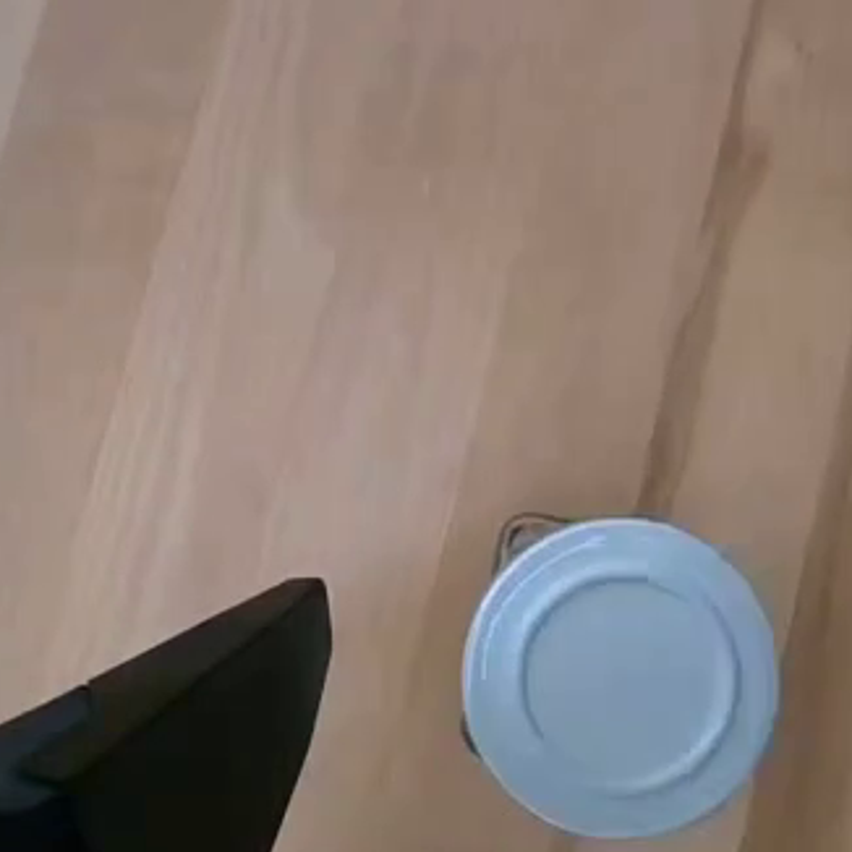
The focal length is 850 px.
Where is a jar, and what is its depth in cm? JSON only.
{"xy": [625, 678], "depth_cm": 11.5}
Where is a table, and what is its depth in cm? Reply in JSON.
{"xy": [82, 393], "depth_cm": 22.1}
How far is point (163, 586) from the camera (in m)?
0.219
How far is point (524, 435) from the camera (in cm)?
22.6
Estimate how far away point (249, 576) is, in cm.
22.0
